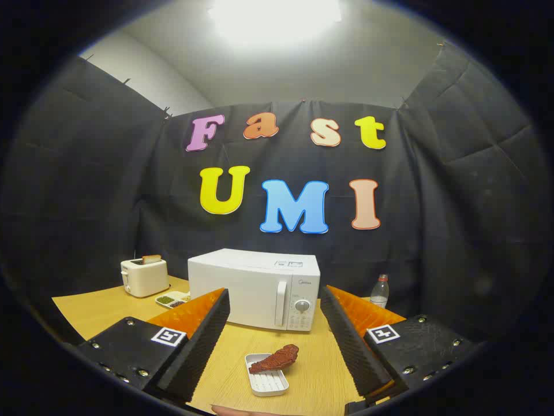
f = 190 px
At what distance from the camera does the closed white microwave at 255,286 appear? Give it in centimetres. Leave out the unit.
46.7
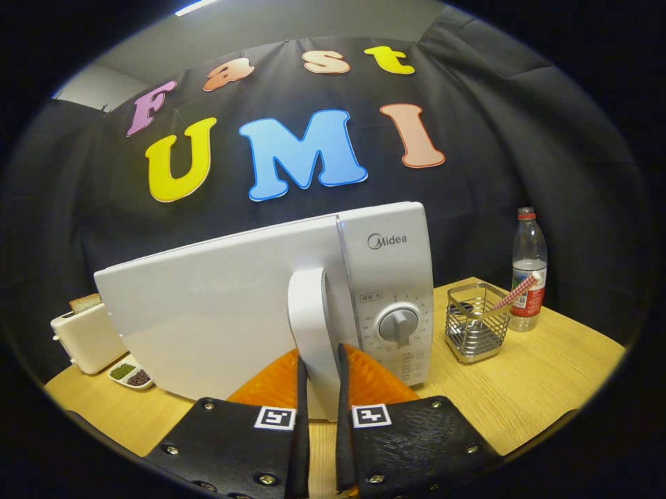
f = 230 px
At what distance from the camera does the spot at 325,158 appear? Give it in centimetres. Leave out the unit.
59.7
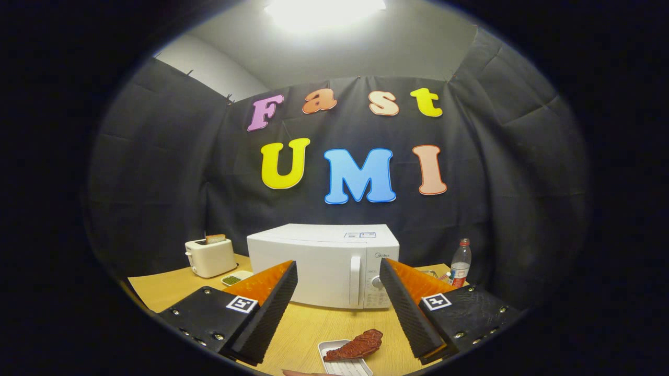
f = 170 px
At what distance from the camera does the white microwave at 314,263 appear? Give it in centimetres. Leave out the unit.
36.2
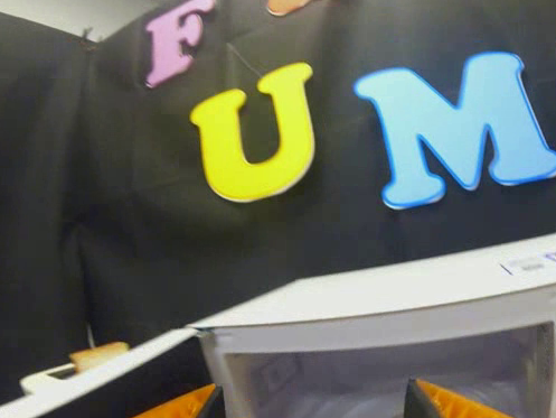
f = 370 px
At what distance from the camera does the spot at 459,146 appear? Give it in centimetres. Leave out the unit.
57.8
